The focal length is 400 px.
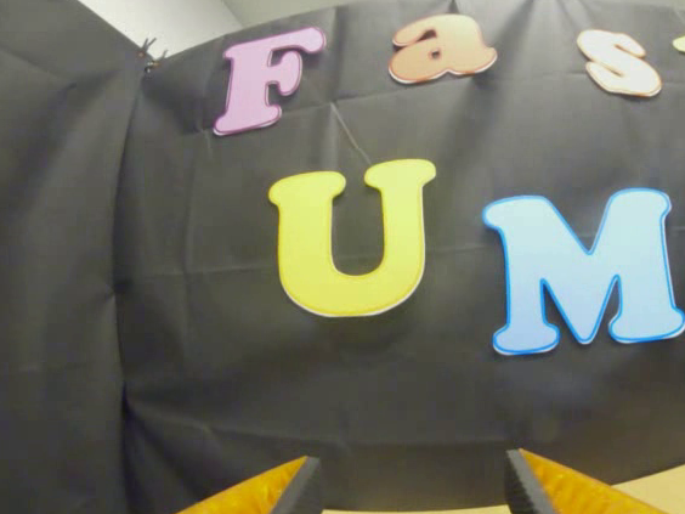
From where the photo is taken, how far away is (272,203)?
0.839 meters

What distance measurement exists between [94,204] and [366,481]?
1.015 meters

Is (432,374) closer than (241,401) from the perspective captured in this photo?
Yes

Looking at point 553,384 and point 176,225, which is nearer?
point 553,384

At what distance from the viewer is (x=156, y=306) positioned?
882 mm

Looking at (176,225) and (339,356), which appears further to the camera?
(176,225)

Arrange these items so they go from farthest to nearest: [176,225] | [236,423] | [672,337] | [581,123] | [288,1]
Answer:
[288,1]
[176,225]
[236,423]
[581,123]
[672,337]

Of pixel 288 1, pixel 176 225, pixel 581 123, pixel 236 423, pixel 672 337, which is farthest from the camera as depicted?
pixel 288 1

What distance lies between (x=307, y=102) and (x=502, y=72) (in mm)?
461

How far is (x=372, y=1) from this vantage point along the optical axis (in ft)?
2.980

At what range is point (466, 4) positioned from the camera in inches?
32.28

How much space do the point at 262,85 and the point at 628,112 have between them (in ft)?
2.925

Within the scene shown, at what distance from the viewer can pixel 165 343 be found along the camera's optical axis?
0.859 m

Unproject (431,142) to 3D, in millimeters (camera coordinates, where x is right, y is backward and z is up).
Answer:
(176, -759, 271)

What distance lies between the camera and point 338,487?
2.225 ft

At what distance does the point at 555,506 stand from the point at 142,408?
3.404 ft

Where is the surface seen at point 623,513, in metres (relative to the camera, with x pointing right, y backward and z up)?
(0.077, -0.066, -0.085)

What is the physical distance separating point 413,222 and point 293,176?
0.973ft

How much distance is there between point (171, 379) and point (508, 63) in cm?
115.5

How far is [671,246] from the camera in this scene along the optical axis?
1.802 ft

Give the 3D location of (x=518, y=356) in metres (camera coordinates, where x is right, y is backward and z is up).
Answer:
(0.308, -0.618, -0.201)

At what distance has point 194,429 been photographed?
31.58 inches

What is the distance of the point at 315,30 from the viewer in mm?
934
